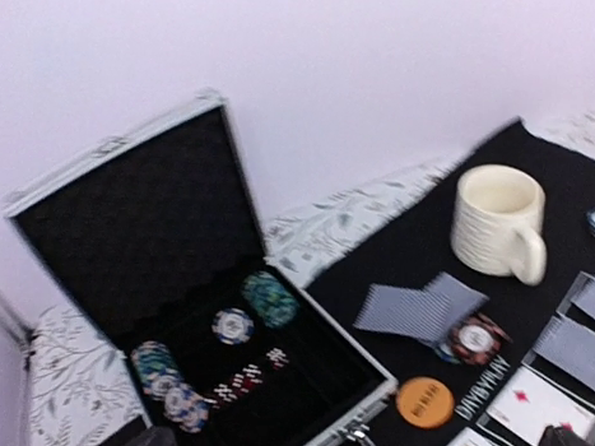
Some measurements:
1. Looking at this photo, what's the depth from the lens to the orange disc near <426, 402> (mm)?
About 365 mm from the camera.
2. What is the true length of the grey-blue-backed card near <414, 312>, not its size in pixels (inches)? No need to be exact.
Estimated 3 in.
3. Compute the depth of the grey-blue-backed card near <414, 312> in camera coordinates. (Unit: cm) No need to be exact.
I'd estimate 44 cm.
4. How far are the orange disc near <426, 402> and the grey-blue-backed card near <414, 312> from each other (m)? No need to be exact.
~0.10 m
